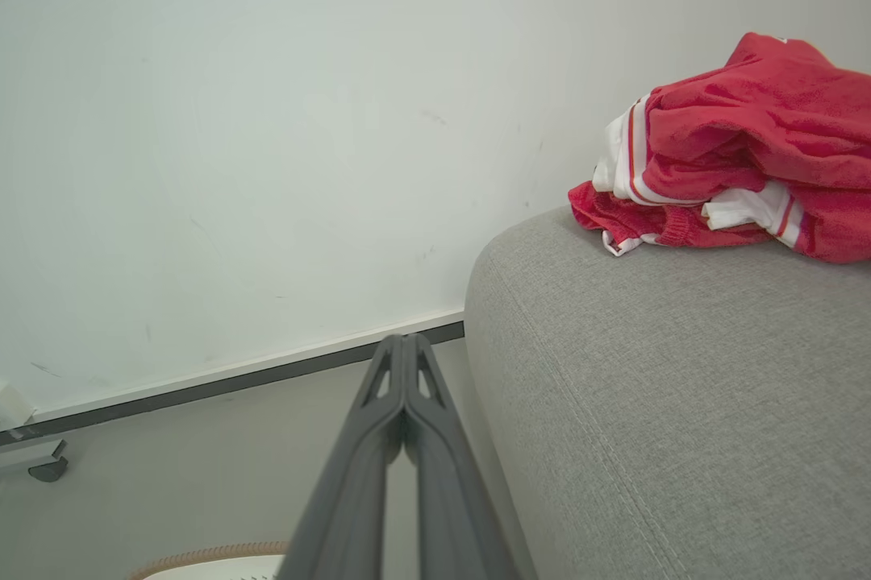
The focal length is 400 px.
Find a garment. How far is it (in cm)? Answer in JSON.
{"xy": [763, 151], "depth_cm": 23.7}
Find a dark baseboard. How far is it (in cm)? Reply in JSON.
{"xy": [444, 333], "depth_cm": 83.3}
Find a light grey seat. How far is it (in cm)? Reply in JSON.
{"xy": [702, 375], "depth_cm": 22.5}
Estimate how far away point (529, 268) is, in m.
0.38
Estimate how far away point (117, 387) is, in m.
0.86
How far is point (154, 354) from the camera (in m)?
0.81
